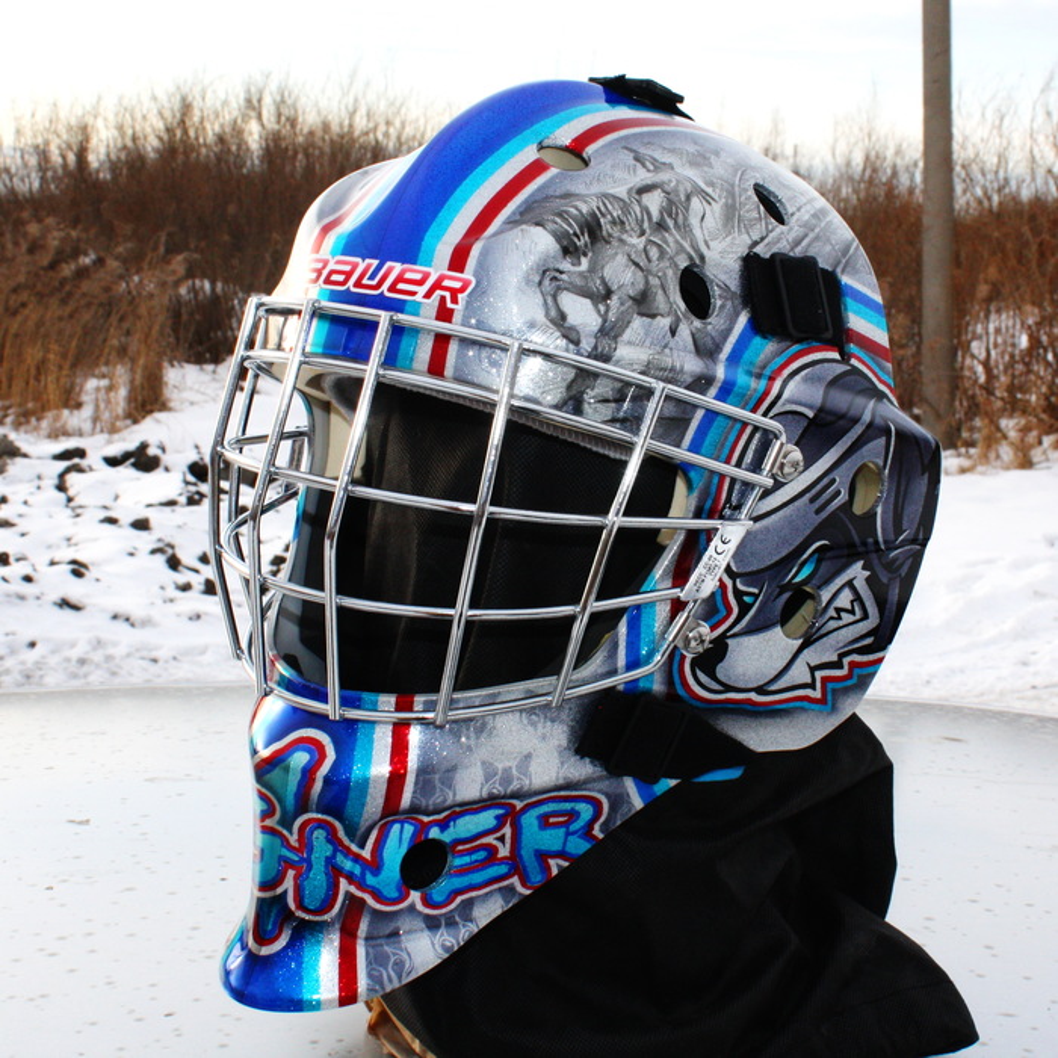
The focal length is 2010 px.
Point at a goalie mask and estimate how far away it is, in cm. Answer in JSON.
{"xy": [544, 516], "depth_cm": 65.2}
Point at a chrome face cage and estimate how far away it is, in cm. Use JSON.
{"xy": [292, 470], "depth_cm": 66.4}
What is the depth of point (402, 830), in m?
0.693
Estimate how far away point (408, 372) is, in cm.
66.3
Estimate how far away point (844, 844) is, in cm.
76.4
